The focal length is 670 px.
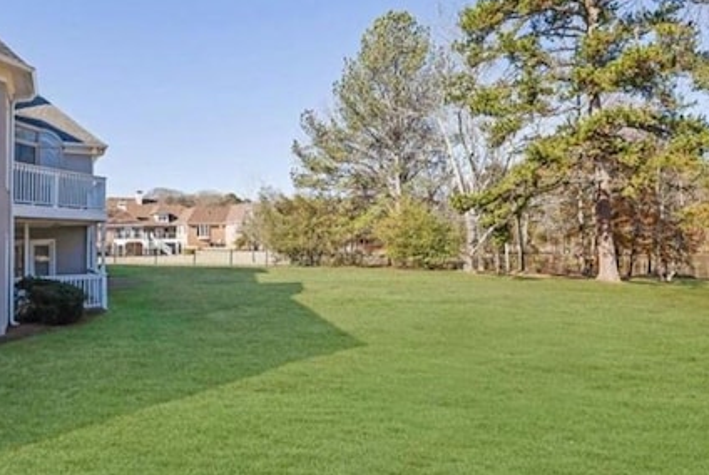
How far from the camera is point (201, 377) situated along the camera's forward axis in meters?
8.22

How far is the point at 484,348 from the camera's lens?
34.5 feet

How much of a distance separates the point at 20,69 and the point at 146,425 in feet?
27.8

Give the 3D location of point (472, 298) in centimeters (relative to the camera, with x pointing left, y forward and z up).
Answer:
(-318, 1841, -166)

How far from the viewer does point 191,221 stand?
73656 mm

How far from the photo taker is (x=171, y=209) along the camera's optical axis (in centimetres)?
7752

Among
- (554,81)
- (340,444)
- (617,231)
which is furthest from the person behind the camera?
(617,231)

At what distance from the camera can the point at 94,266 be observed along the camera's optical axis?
18.9 meters

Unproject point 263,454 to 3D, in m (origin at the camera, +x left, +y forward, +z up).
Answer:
(0.73, 5.33, -1.74)

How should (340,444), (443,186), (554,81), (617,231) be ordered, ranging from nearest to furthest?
(340,444), (554,81), (617,231), (443,186)

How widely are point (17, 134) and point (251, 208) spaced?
3431 cm

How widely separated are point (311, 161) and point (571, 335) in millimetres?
26968

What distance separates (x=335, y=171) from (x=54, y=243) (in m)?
20.3

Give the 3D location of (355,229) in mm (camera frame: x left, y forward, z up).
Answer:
(-12, 36067, 404)

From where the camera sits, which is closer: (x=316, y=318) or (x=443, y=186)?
(x=316, y=318)

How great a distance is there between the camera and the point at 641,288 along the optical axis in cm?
2190

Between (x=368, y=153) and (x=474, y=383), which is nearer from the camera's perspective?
(x=474, y=383)

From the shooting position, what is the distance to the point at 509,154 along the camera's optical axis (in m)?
29.1

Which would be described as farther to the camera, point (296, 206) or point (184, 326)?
point (296, 206)

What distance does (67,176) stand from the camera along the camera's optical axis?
1587 cm

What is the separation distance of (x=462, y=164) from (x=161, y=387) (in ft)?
84.1

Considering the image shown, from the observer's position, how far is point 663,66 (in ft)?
68.6

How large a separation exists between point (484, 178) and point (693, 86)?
11.0 m
